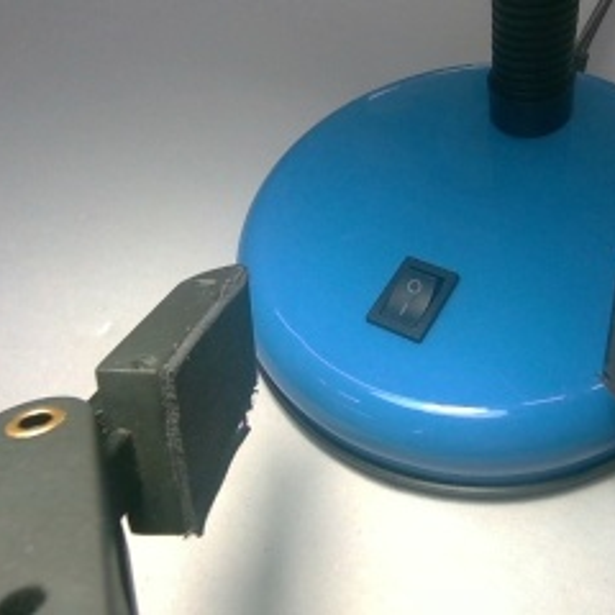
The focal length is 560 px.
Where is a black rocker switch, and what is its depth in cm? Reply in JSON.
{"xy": [416, 293], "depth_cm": 13.6}
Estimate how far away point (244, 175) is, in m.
0.210
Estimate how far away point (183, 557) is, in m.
0.135
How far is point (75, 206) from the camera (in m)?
0.214
